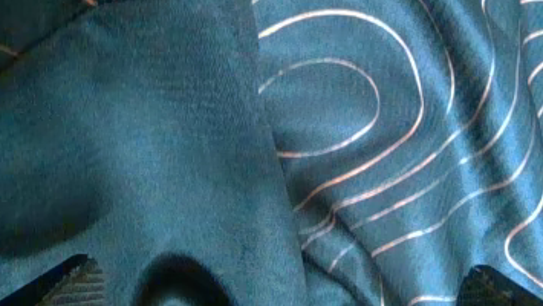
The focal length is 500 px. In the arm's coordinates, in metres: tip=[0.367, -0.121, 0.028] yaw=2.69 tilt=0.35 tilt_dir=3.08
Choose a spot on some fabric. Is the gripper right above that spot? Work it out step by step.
Fabric: pixel (305, 69)
Spot straight below the gripper: (244, 214)
Gap right in the image ≈ 0.018 m
Gap up in the image ≈ 0.032 m
Image right, in the arm's axes = (cos(yaw), sin(yaw)) = (cos(2.69), sin(2.69)) = (-0.900, 0.436)
Image up, in the arm's axes = (-sin(yaw), cos(yaw)) = (-0.436, -0.900)
Move = gap right * image right + gap up * image up = 0.018 * (-0.900, 0.436) + 0.032 * (-0.436, -0.900) = (-0.030, -0.021) m
Target = tip + move = (0.367, -0.121) + (-0.030, -0.021) = (0.337, -0.142) m
Length of the move = sqrt((-0.030)^2 + (-0.021)^2) = 0.037 m
Lined up (within 0.02 m)? 0.037 >= 0.02, so no
